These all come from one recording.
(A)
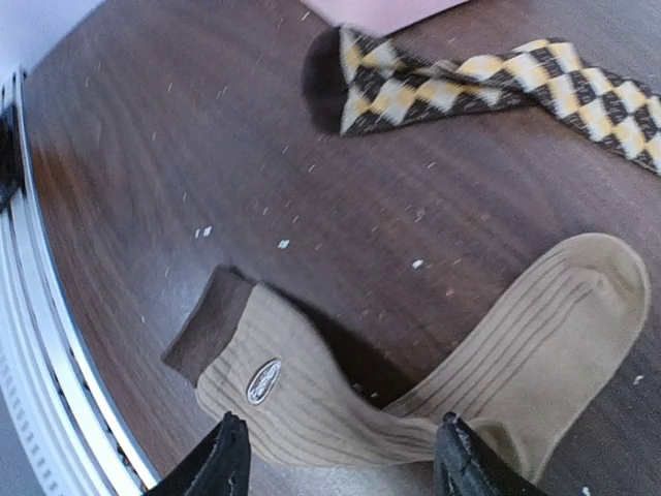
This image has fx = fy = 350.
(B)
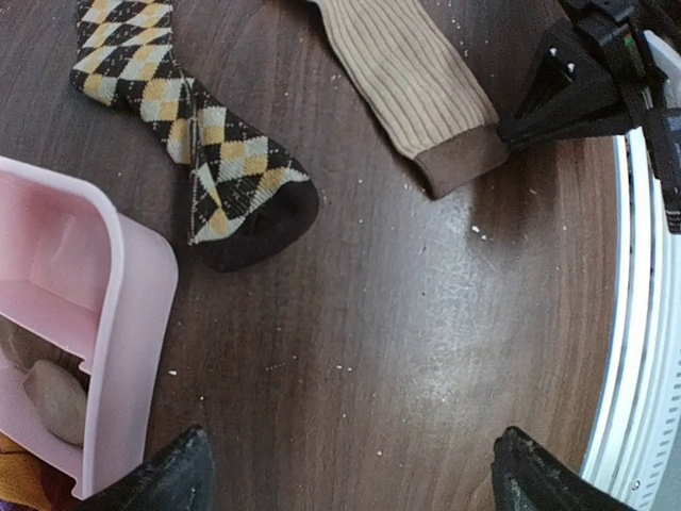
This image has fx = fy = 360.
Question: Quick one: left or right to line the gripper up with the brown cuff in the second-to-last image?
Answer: left

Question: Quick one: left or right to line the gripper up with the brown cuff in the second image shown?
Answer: right

